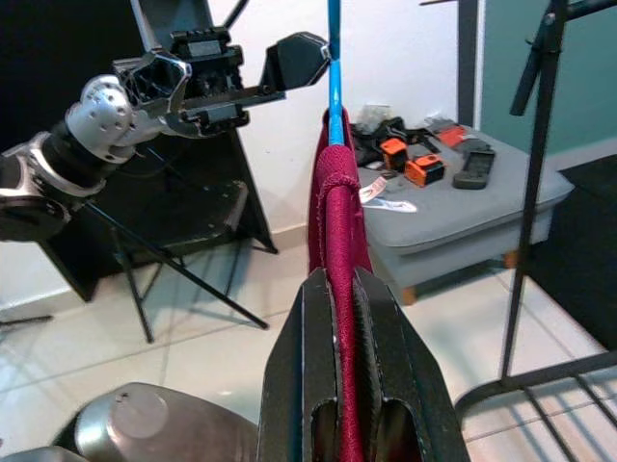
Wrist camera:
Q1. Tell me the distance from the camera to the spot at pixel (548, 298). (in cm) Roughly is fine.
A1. 103

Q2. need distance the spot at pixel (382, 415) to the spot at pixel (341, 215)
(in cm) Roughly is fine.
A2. 5

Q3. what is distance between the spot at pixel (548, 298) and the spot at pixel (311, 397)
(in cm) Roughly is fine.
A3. 117

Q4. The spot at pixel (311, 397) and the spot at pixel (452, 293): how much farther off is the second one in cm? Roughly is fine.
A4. 103

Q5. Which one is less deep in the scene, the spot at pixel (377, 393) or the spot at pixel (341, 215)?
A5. spot at pixel (377, 393)

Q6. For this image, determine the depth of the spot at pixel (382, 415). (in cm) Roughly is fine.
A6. 7

